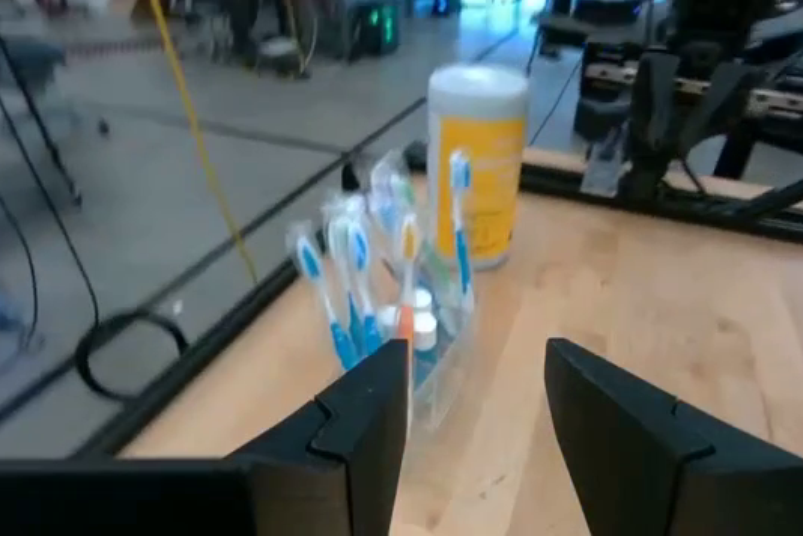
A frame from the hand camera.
Operator: Project the fingertip-to-blue-bristled toothbrush near (337,232) vector onto the approach axis: how long is it? I need it in centimeters.
Robot: 22.8 centimetres
Operator: From the wrist camera view, is the white cap near (423,322) on the gripper's left side?
Robot: yes
Operator: What's the forward offset of the white cap near (423,322) from the fingertips along the tool axis? I need it in centimeters.
Robot: 23.8 centimetres
Operator: Give the horizontal offset in the image from the fingertips to the blue-bristled toothbrush near (337,232). I need it in centimeters.
Robot: left: 7.4 centimetres
